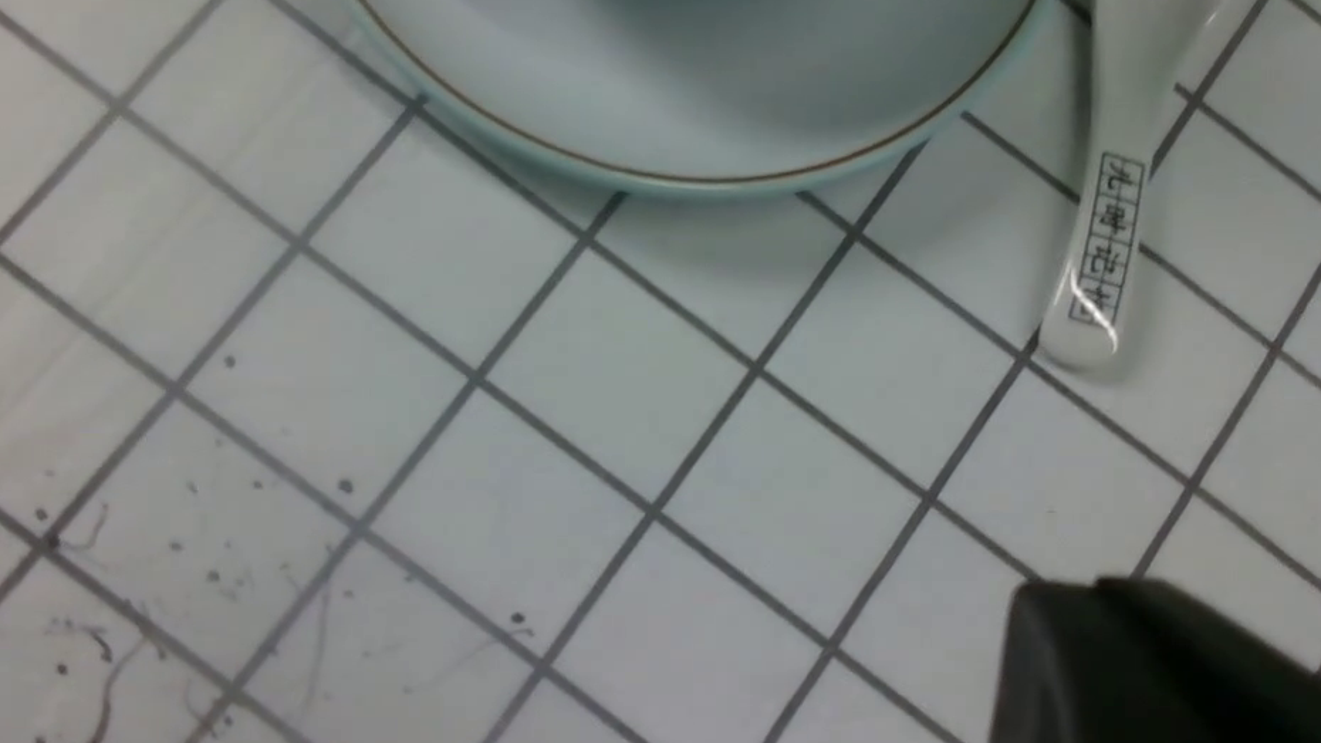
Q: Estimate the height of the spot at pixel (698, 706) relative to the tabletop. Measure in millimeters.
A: About 0 millimetres.
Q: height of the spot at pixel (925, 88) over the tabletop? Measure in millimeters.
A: About 17 millimetres.
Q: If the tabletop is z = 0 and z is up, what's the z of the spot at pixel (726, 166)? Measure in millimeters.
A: About 15 millimetres.
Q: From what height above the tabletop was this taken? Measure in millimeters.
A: About 275 millimetres.
